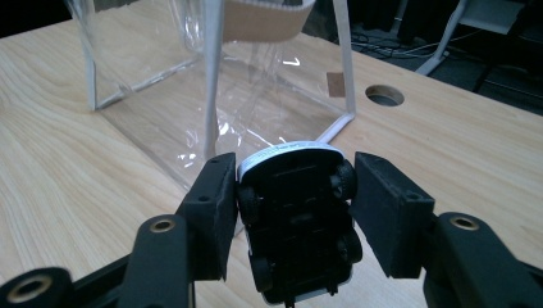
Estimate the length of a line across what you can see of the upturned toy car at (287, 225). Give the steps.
True span ≈ 3.7 cm
Opposite edges: (246, 232), (349, 215)
Apparent span = sqrt((349 - 246)^2 + (232 - 215)^2) = 104 px
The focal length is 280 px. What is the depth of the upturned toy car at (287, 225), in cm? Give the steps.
Distance from the camera = focal length * true span / apparent span = 280 * 3.7 / 104 = 10.0 cm
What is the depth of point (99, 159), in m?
0.277
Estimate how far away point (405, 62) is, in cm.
175.1
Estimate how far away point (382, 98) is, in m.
0.380
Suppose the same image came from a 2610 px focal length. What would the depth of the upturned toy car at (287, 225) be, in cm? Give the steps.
Distance from the camera = focal length * true span / apparent span = 2610 * 3.7 / 104 = 92.9 cm
